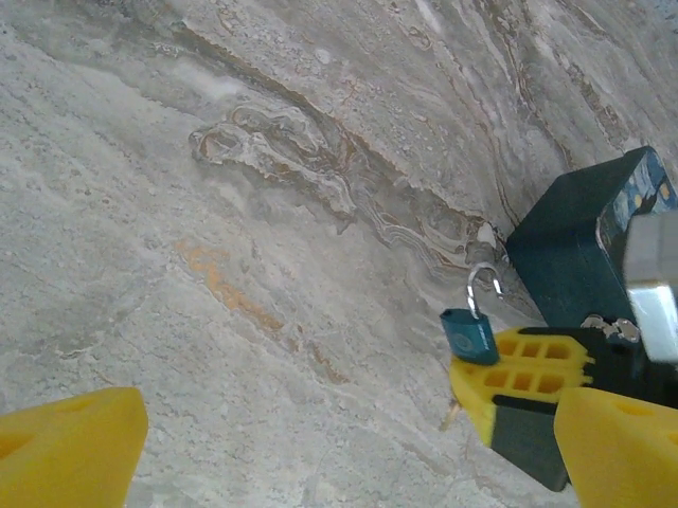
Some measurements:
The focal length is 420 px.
Q1. What depth does the camera see point x=301, y=394 at? Measure in centimeters. Just the number.
A1. 23.2

Q2. Guess how far point x=84, y=361 is from the lens. Measure in centimeters. Just the number.
A2. 18.1

Q3. distance camera point x=432, y=406
Measure in centimeters. Just the number.
A3. 27.8

